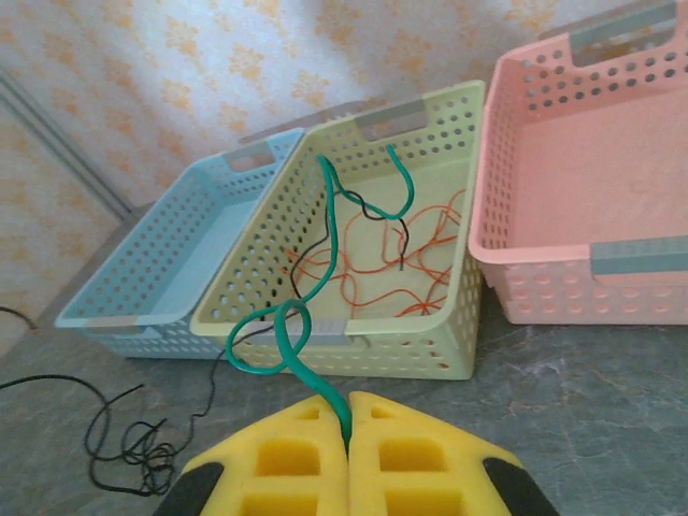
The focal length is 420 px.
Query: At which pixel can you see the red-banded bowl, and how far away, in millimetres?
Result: No red-banded bowl in view, so I can't say.
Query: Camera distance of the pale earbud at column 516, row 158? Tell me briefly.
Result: I can't spot any pale earbud.
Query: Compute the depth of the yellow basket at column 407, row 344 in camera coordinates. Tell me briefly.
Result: The depth is 262 mm.
